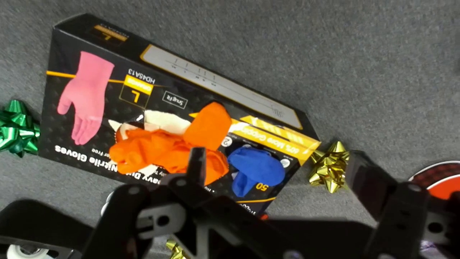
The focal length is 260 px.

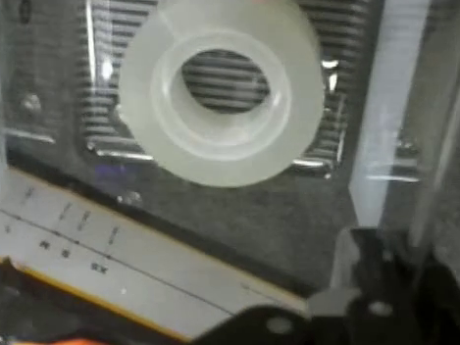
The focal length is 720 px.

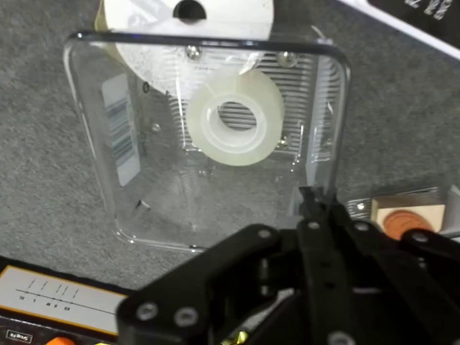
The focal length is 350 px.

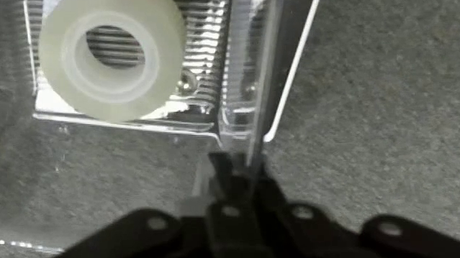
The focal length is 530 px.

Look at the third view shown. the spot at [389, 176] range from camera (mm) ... 282
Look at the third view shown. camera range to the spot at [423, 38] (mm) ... 221
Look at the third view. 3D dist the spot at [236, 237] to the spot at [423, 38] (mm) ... 195
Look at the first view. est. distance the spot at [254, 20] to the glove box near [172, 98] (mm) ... 106
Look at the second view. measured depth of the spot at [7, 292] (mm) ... 187
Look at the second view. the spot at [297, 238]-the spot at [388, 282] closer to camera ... spot at [388, 282]
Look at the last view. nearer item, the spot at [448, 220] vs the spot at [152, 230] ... spot at [152, 230]
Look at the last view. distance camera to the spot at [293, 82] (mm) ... 290
